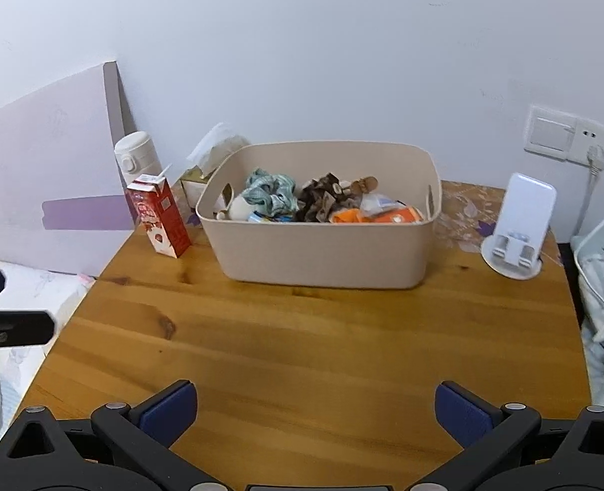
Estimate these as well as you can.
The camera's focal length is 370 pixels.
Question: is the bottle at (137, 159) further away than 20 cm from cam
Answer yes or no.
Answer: yes

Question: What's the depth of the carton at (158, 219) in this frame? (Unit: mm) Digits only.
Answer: 537

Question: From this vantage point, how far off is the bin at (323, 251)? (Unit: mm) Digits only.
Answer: 440

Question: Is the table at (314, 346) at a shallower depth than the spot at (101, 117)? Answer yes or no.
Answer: yes

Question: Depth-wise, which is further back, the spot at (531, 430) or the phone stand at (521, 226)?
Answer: phone stand at (521, 226)

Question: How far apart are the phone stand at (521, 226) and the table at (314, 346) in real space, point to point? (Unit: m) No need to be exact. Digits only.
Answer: 0.32

